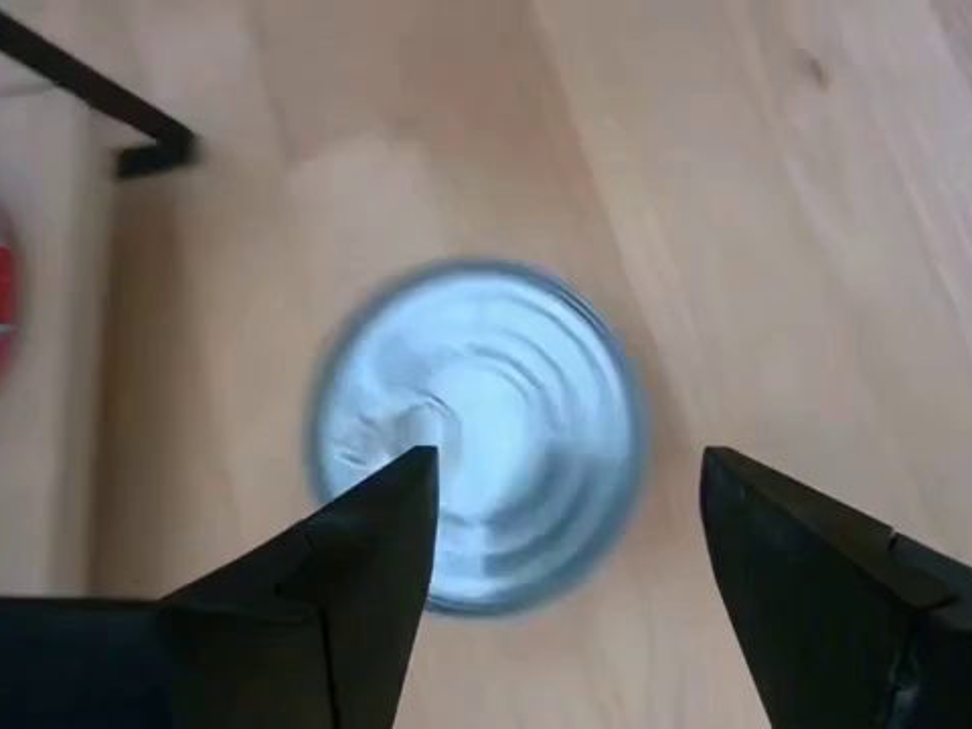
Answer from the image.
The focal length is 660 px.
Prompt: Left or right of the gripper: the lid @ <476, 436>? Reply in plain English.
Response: The lid @ <476, 436> lies to the gripper's left.

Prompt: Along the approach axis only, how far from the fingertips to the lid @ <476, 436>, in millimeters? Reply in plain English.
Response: Along the gripper's pointing direction, the lid @ <476, 436> lies ahead of the fingertips by 43 millimeters.

